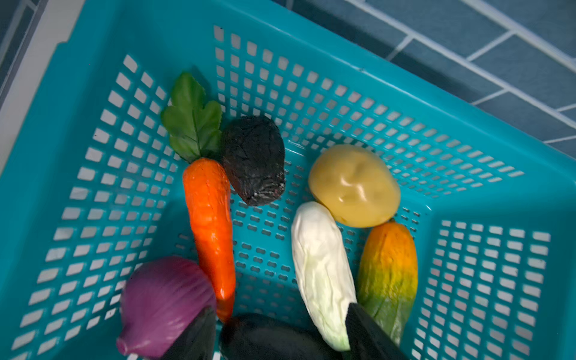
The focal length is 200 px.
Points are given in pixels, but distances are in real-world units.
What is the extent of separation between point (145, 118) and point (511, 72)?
1.107 ft

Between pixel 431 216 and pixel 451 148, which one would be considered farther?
pixel 431 216

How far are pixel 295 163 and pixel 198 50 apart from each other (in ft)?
0.406

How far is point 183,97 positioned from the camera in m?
0.148

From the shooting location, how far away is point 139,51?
119 mm

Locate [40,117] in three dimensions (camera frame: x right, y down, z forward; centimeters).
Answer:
(-11.1, -3.5, 9.3)

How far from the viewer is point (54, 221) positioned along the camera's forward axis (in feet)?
0.329

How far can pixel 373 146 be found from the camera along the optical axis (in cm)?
18.3

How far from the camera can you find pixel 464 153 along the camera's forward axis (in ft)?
0.525

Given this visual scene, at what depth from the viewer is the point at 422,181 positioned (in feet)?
0.699

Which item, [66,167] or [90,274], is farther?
[90,274]

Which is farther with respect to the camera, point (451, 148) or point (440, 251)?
point (440, 251)

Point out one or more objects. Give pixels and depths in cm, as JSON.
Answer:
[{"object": "dark eggplant", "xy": [270, 338], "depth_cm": 18.0}, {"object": "teal basket", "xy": [467, 125], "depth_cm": 13.6}]

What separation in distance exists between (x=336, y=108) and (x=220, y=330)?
0.684 ft

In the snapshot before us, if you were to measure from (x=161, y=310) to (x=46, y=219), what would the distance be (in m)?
0.084

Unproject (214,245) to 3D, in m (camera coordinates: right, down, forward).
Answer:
(-0.057, 0.040, 0.176)

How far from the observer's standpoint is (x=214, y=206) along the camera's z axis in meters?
0.173

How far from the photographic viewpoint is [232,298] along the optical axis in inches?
7.38
